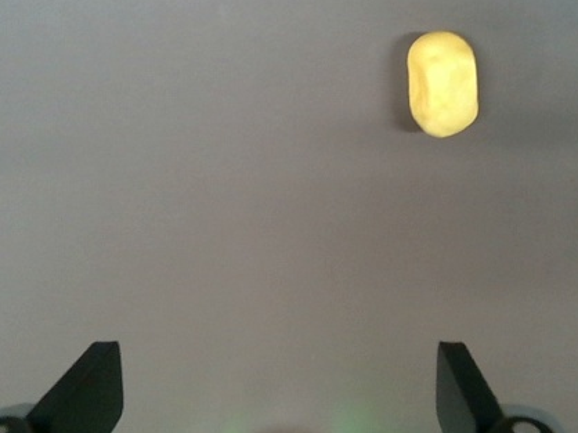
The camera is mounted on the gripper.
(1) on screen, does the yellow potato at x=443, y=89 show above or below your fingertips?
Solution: above
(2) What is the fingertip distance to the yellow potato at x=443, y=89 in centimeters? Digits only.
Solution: 32.6
